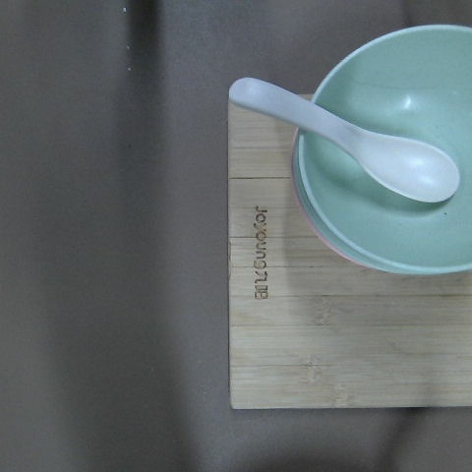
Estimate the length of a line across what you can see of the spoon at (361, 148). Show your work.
Physical size ≈ 15.2 cm
Edge pixels: (229, 98), (458, 186)
Size in pixels = √((458 − 229)² + (186 − 98)²) = 245 px
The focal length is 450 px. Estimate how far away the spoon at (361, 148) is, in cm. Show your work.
Distance from the camera = focal length × physical size ÷ size in pixels = 450 × 15.2 ÷ 245 = 27.9 cm
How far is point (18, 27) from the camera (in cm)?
35.8
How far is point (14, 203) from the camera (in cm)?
36.0
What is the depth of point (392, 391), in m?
0.352
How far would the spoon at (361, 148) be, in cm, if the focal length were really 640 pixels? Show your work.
Distance from the camera = focal length × physical size ÷ size in pixels = 640 × 15.2 ÷ 245 = 39.7 cm
